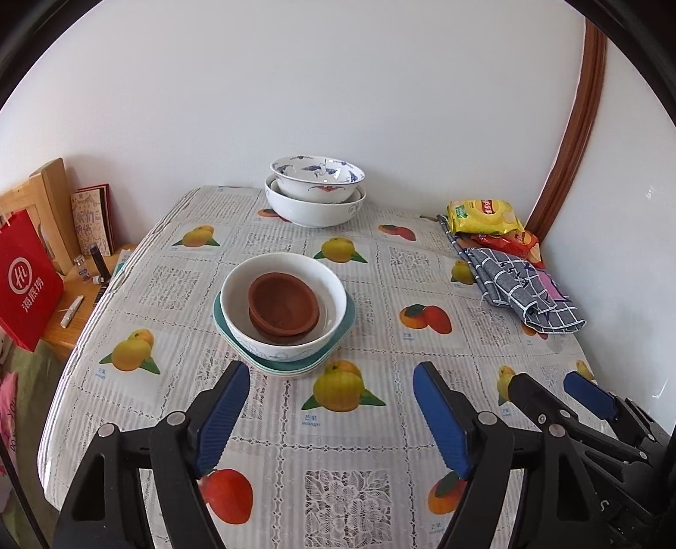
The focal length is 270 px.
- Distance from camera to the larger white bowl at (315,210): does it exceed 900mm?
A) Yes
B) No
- B) No
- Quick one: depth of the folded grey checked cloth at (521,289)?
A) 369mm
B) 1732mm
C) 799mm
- A) 369mm
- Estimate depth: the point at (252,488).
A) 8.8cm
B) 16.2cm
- B) 16.2cm
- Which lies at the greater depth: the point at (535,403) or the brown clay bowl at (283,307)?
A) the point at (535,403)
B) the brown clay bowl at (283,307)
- B) the brown clay bowl at (283,307)
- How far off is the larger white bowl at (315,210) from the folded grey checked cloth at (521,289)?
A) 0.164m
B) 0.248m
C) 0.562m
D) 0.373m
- D) 0.373m
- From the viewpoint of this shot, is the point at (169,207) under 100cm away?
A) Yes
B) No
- A) Yes
